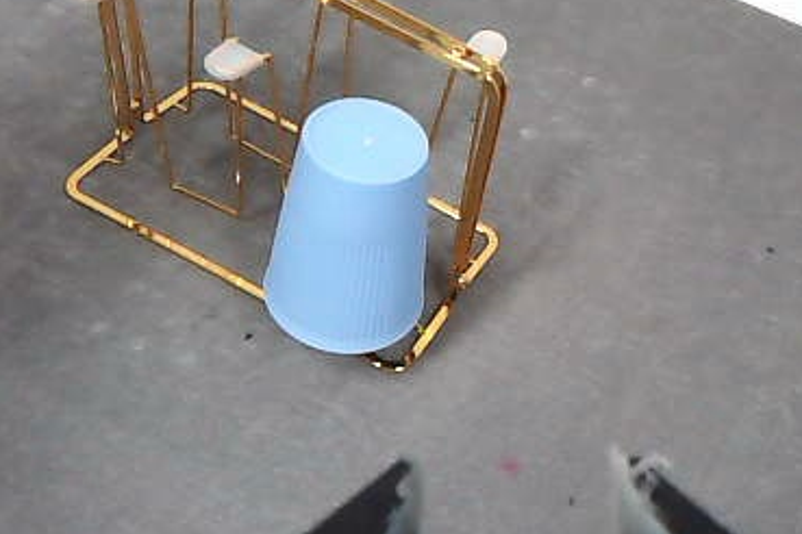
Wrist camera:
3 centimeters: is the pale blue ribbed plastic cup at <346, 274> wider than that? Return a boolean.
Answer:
true
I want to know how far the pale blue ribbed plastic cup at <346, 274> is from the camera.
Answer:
45.2 centimeters
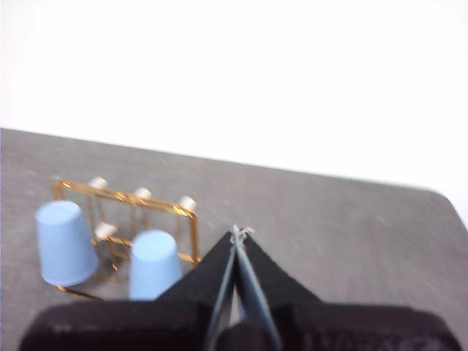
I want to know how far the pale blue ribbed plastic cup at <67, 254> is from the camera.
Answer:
47.4 centimeters
